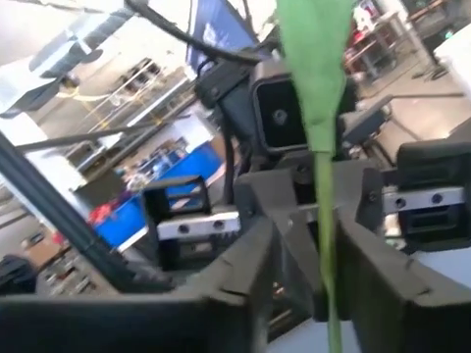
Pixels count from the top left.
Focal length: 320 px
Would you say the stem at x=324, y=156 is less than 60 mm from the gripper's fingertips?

Yep

